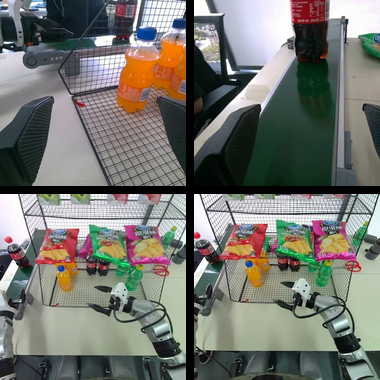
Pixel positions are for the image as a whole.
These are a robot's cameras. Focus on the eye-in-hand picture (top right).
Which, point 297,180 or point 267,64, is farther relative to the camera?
point 267,64

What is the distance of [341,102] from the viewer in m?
0.168

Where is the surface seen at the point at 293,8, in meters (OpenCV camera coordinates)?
(0.010, -0.129, 0.233)

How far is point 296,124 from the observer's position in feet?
0.483

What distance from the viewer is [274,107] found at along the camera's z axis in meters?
0.174

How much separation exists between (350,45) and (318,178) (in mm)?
470

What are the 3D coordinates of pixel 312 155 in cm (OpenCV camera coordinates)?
(2.0, 4.9, 11.9)

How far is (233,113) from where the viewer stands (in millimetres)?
81

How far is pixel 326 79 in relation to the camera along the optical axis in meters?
0.213

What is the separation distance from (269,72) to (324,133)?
316 mm

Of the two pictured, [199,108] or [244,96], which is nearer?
[244,96]

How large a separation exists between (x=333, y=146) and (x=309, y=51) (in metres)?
0.179

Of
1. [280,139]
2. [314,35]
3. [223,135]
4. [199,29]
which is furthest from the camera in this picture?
[199,29]

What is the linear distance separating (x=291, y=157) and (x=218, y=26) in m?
0.704

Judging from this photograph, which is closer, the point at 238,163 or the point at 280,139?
the point at 238,163

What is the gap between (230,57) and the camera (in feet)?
3.468

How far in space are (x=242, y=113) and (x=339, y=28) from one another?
1.460ft

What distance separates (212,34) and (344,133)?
0.743 meters

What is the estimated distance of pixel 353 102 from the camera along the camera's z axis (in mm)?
270

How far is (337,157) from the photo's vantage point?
11.6cm

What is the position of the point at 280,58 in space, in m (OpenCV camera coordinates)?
(-0.021, -0.108, 0.493)

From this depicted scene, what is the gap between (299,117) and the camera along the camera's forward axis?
0.155 m

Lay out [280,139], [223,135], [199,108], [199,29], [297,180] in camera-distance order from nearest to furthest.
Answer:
1. [223,135]
2. [297,180]
3. [280,139]
4. [199,108]
5. [199,29]
